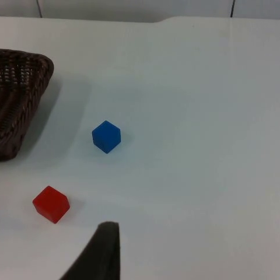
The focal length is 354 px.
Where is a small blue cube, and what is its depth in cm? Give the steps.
Position in the image: (106, 137)
Opposite edges: (96, 126), (116, 146)
Span in pixels = √((116 − 96)² + (146 − 126)²) = 28 px
Actual span ≈ 4.0 cm
Distance = focal length × actual span ÷ span in pixels = 354 × 4.0 ÷ 28 = 50.6 cm
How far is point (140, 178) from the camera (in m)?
0.48
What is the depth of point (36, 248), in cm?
41.8
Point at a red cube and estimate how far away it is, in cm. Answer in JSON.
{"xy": [51, 204], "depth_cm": 42.3}
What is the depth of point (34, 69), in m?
0.56
